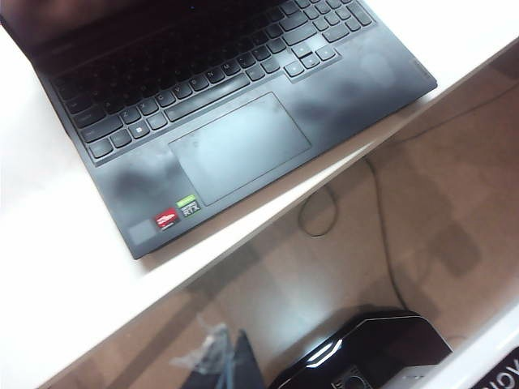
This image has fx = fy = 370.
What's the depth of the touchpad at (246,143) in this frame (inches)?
14.3

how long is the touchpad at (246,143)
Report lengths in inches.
4.7

